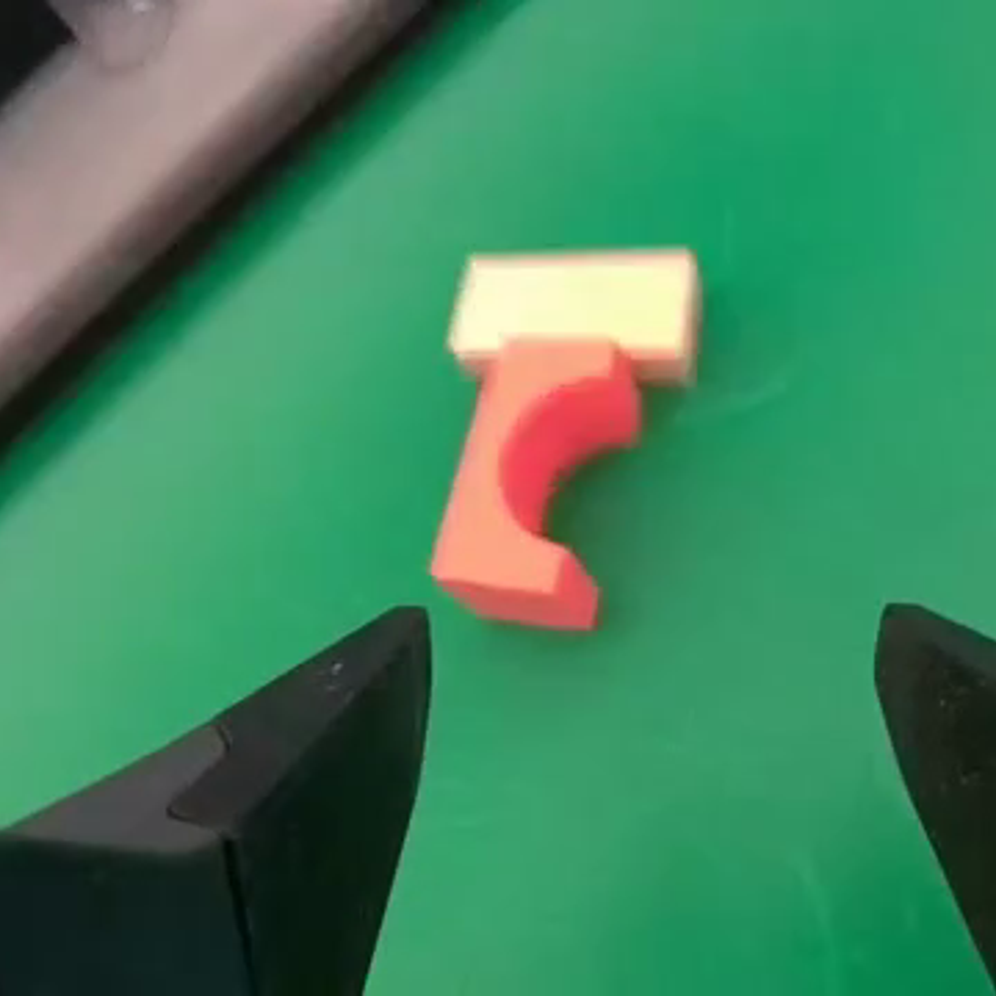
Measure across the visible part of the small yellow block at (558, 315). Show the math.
Real size: about 6.3 cm
Opposite edges: (455, 315), (698, 315)
Apparent size = 698 - 455 = 243 px
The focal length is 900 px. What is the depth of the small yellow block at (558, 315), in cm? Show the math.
Depth = focal length * real size / apparent size = 900 * 6.3 / 243 = 23.3 cm
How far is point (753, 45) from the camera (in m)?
0.259
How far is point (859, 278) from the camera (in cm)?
21.9
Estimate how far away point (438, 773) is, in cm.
19.9
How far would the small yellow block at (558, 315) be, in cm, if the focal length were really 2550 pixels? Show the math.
Depth = focal length * real size / apparent size = 2550 * 6.3 / 243 = 66.1 cm
